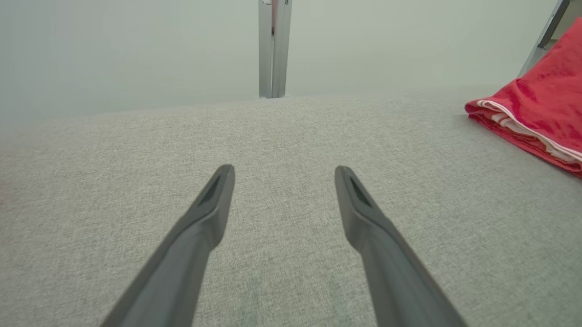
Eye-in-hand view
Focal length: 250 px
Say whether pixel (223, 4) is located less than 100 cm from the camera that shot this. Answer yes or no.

yes

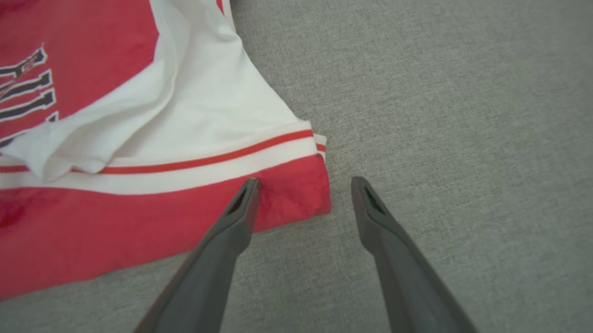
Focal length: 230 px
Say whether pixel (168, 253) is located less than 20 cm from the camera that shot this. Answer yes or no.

yes

